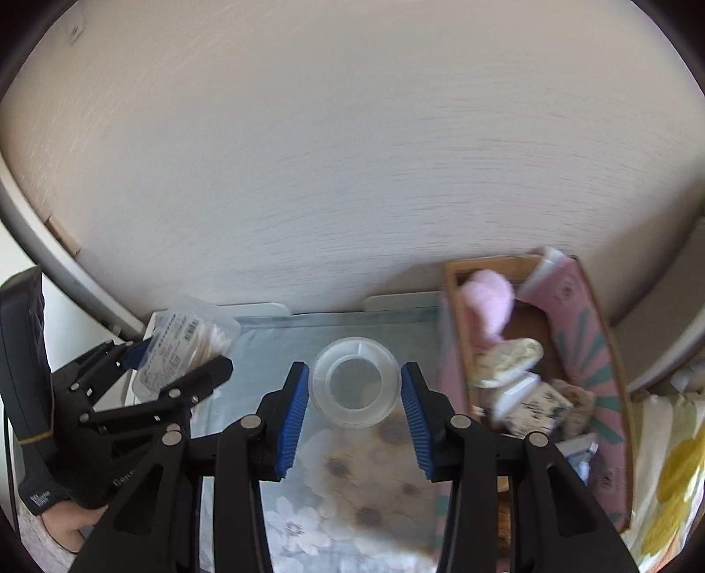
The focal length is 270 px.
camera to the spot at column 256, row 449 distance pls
Estimated at 7.0 cm.
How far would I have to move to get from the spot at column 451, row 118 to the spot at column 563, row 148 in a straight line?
10.8 cm or so.
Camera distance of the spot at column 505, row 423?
The spot at column 505, row 423 sits about 20.5 cm away.
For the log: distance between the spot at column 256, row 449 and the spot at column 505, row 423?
I'd say 22.9 cm.
